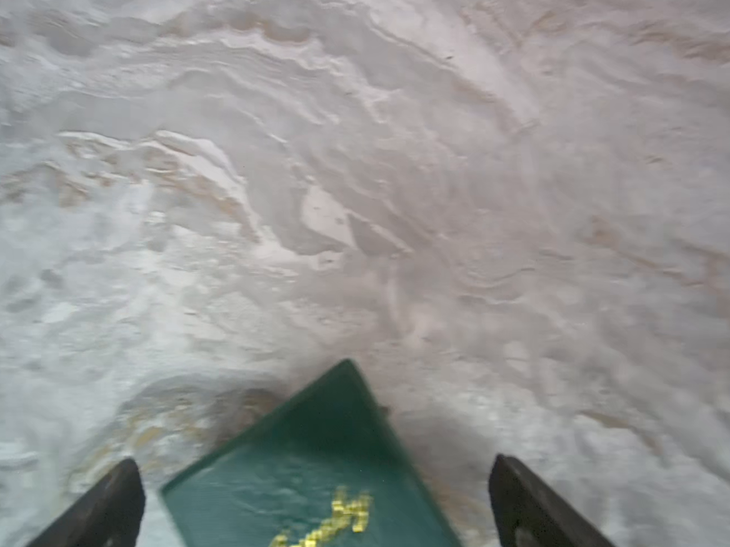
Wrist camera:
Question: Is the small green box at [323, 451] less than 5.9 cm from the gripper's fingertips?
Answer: yep

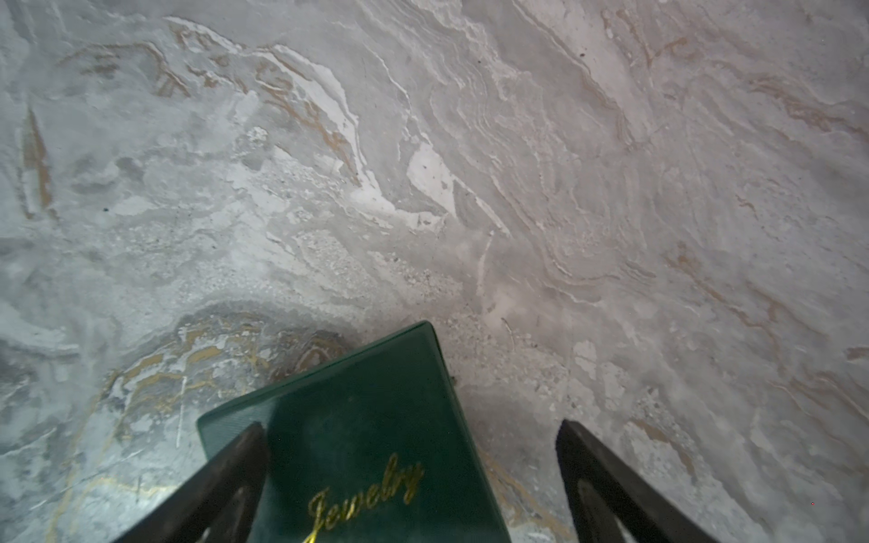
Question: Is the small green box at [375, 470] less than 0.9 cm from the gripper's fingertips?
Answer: nope

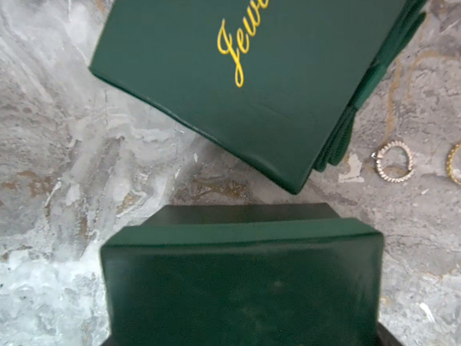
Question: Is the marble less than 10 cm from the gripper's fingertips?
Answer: nope

